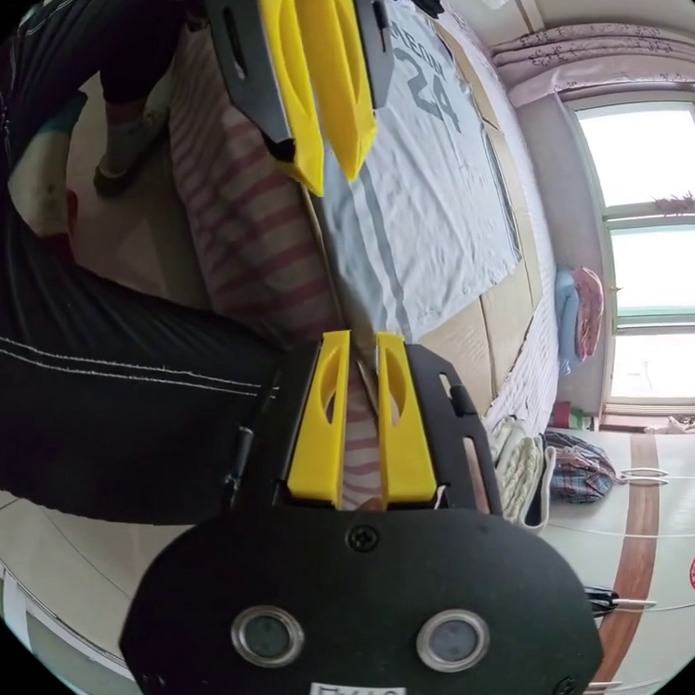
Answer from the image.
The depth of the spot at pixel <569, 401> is 224.0 cm.
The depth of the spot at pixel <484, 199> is 51.2 cm.
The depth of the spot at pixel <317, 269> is 24.5 cm.
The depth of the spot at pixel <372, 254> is 26.5 cm.
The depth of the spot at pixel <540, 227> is 129.2 cm.
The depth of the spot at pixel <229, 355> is 18.4 cm.
